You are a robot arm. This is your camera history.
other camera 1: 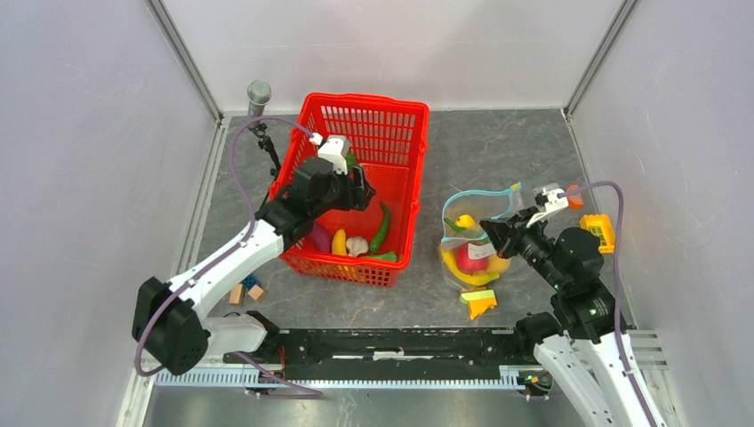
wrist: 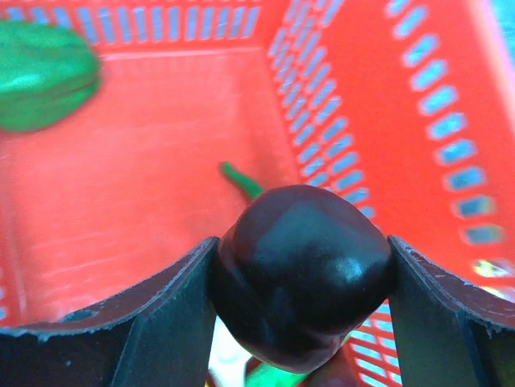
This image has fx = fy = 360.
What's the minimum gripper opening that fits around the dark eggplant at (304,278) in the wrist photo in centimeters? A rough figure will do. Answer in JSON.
{"result_cm": 6}

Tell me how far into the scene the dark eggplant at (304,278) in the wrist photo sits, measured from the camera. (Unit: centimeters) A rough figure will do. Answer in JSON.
{"result_cm": 10}

